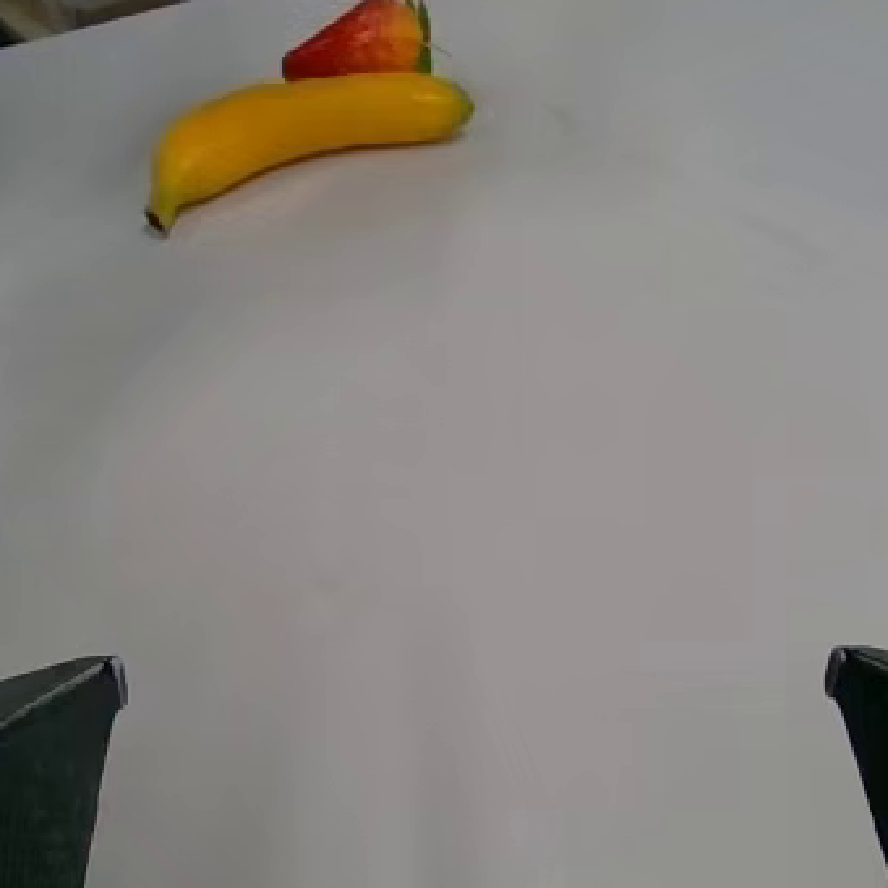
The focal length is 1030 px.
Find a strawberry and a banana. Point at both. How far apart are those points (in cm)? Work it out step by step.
Strawberry: at (380, 37), depth ≈ 49.3 cm
Banana: at (262, 129), depth ≈ 46.5 cm
Offset in the image plane ≈ 7.7 cm
Depth offset = 49.3 − 46.5 = 2.8 cm
Total distance = √(offset in the image plane² + depth offset²) = √(7.7² + 2.8²) = 8.2 cm
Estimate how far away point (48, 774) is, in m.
0.083
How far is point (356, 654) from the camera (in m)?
0.295
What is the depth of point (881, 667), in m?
0.093
